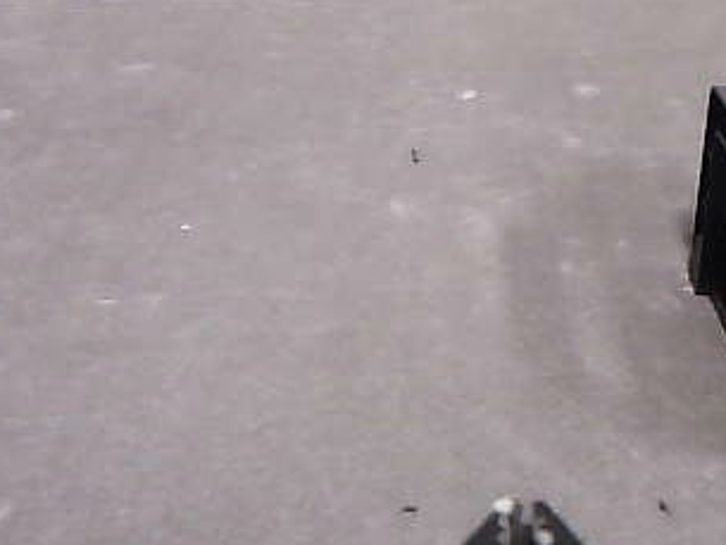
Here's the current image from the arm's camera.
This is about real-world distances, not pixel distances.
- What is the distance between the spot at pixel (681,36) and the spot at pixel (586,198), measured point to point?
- Approx. 9.2 in
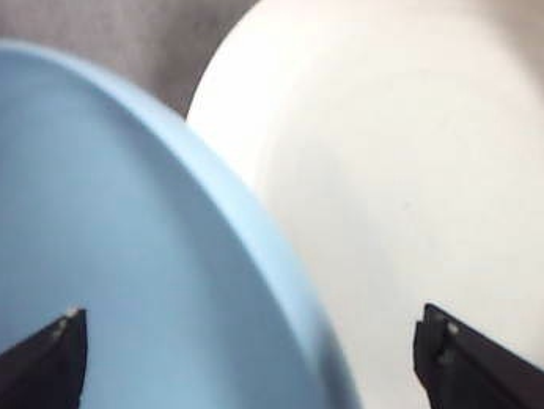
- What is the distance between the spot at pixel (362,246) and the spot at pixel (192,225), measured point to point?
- Approx. 4.6 in
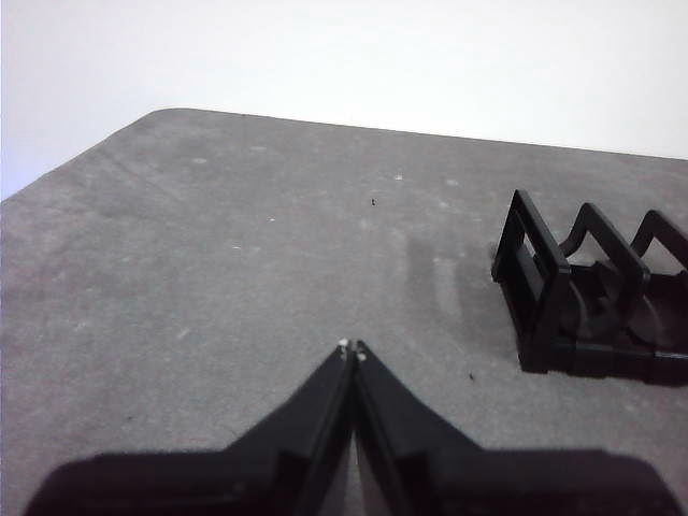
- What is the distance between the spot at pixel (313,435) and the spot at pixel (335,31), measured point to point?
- Approx. 28.4 in
